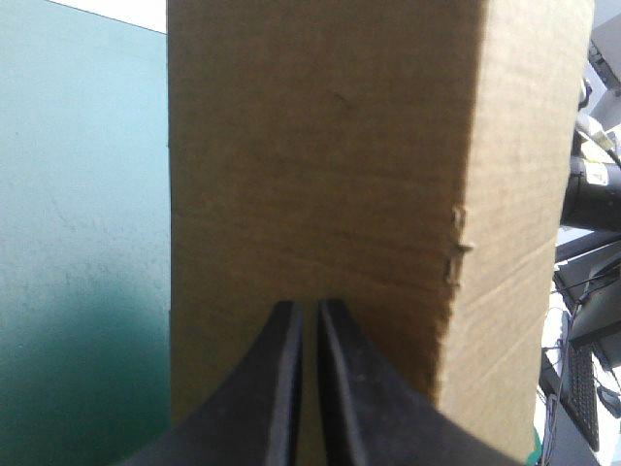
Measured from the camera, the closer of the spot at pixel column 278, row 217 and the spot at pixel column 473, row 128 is the spot at pixel column 473, row 128.
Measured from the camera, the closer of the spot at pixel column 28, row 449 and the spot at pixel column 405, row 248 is the spot at pixel column 405, row 248.
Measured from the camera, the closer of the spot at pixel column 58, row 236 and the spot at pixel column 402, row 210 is the spot at pixel column 402, row 210.
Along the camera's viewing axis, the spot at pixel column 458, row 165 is 10.1 cm out.
